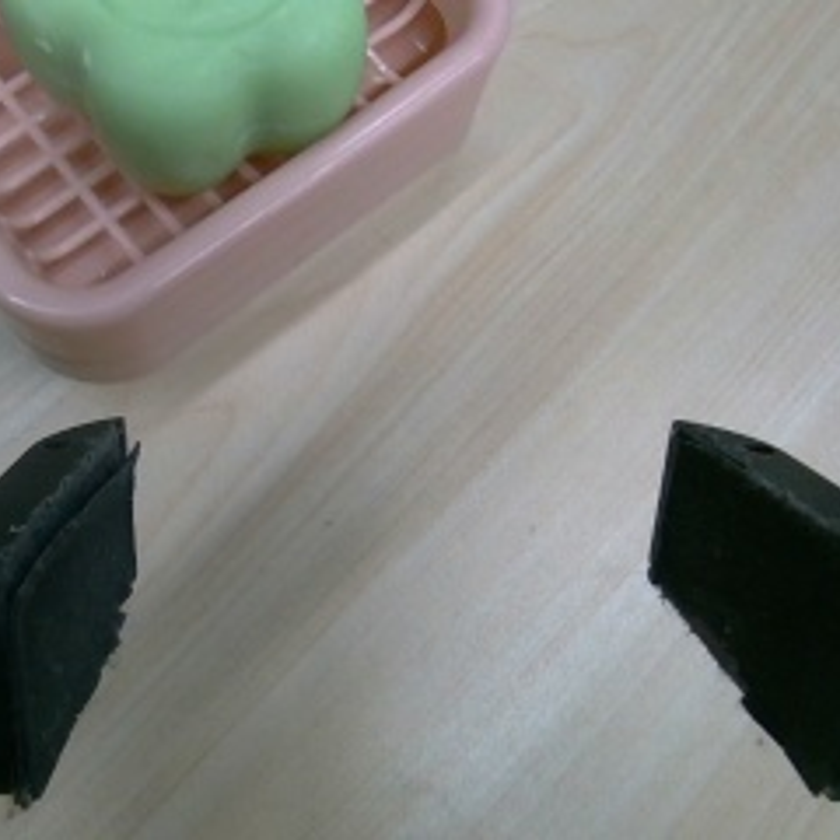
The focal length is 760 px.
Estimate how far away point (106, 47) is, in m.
0.123
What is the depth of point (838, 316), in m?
0.188
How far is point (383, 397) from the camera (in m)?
0.170
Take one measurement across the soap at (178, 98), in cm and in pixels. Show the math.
Real span ≈ 5.3 cm
Endpoints: (61, 98), (355, 98)
Apparent span = 355 − 61 = 294 px
